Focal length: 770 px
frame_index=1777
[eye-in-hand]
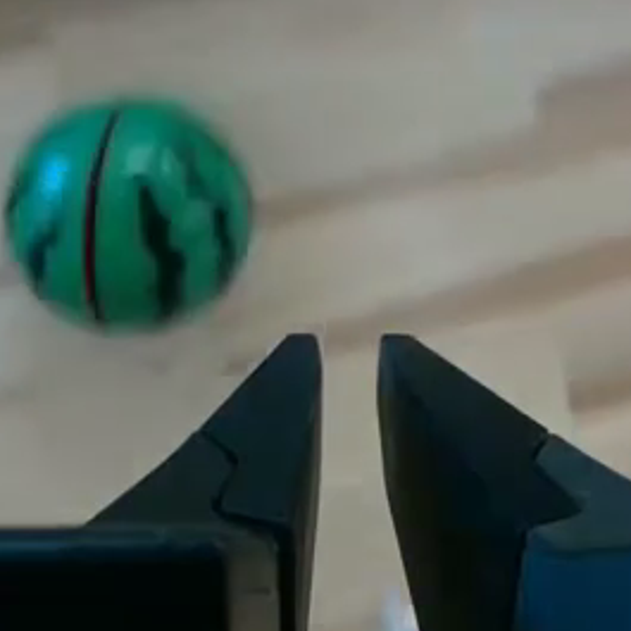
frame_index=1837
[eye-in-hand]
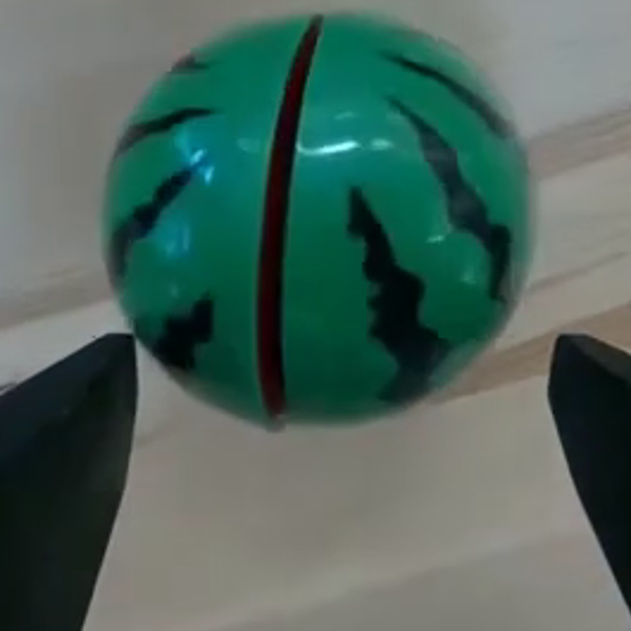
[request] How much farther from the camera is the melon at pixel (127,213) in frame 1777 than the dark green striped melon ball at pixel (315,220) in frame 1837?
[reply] 3.3 inches
